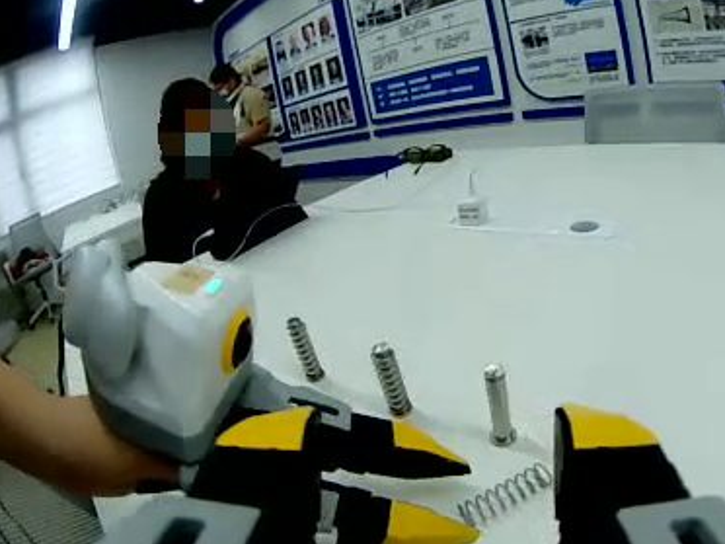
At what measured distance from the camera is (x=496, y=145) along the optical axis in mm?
2381

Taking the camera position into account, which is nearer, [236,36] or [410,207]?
[410,207]

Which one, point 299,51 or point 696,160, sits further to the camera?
point 299,51

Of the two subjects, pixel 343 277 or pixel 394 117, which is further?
pixel 394 117

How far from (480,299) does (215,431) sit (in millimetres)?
302

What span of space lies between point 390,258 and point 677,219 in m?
0.395

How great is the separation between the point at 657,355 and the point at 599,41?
2.081 m

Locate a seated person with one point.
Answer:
(207,194)

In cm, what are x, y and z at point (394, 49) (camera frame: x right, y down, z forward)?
(17.9, -153.8, 255.0)

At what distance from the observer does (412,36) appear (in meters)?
2.401

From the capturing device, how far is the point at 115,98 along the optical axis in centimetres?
368.4

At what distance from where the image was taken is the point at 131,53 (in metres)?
3.674

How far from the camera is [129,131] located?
3.865 meters

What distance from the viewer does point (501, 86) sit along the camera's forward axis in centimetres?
214.0

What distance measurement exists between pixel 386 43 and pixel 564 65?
4.292ft

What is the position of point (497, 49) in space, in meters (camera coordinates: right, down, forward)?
(0.757, -1.294, 2.036)

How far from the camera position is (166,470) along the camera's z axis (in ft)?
0.503

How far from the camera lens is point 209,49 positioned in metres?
4.282
